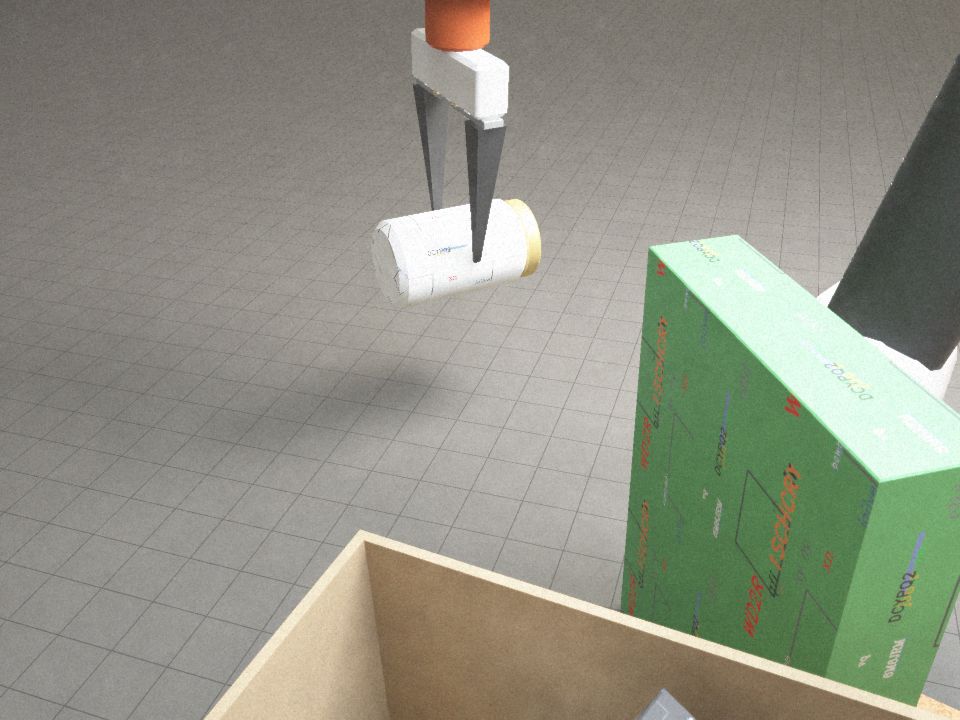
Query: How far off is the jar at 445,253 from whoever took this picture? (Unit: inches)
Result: 28.0 inches
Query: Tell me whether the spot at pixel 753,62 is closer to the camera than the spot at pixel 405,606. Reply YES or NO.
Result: NO
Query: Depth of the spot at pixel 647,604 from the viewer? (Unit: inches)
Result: 22.6 inches
